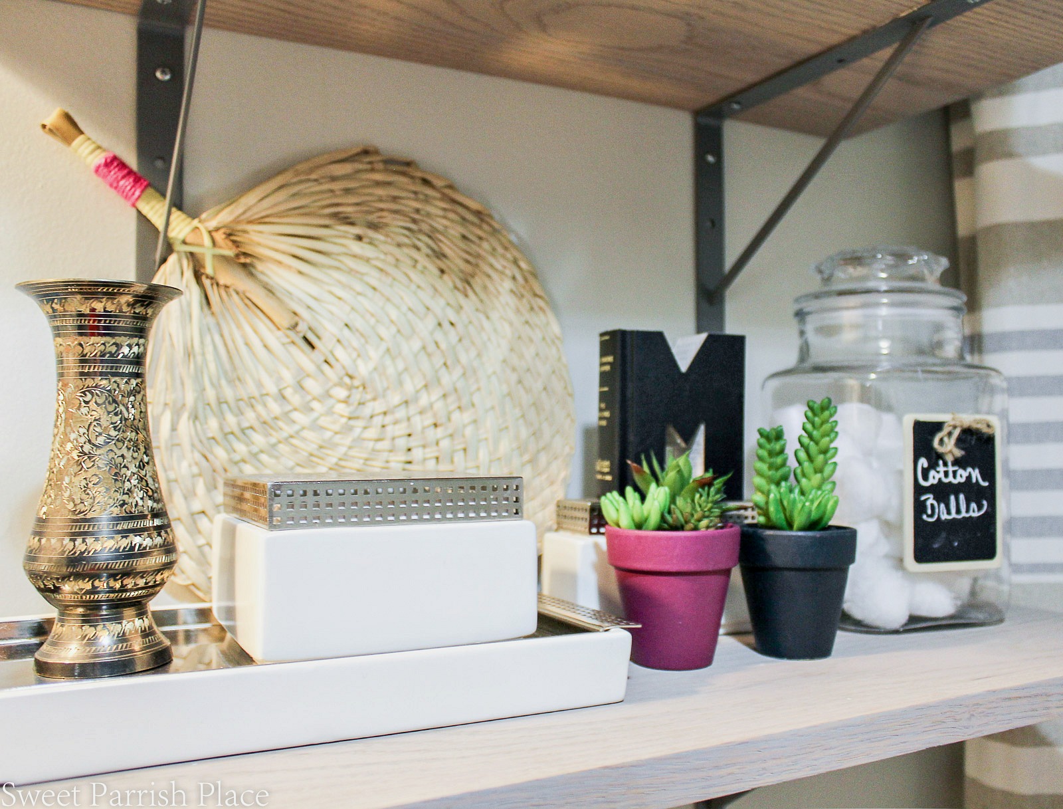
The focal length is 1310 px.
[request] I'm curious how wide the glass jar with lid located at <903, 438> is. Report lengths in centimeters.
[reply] ~13.7 centimeters.
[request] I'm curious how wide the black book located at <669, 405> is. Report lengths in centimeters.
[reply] ~9.4 centimeters.
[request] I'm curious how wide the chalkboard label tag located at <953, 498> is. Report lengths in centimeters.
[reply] ~6.0 centimeters.
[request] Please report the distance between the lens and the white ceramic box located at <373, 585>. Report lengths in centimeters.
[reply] ~62.7 centimeters.
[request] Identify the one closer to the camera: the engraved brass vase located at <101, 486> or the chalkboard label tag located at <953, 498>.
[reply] The engraved brass vase.
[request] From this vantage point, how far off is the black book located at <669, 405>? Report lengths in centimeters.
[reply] ~85.3 centimeters.
